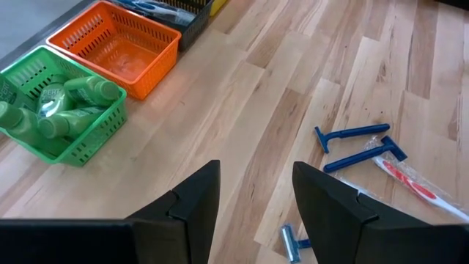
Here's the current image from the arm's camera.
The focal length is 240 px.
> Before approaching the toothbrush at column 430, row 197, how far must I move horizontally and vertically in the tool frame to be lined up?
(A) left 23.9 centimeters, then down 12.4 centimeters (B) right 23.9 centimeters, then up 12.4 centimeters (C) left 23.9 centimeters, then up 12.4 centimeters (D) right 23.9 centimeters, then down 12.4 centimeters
(D)
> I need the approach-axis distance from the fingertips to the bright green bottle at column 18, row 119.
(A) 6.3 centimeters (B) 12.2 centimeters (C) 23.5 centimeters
(B)
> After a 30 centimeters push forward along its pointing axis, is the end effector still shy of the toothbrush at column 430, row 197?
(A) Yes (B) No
(B)
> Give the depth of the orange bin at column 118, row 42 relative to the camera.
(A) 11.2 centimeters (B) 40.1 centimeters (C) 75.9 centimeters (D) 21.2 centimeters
(B)
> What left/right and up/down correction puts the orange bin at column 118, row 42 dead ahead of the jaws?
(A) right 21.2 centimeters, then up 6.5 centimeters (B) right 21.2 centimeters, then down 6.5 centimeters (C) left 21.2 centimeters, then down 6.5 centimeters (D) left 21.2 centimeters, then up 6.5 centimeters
(D)
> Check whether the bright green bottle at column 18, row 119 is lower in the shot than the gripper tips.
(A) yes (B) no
(B)
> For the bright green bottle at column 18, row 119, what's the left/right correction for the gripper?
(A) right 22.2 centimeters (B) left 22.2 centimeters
(B)
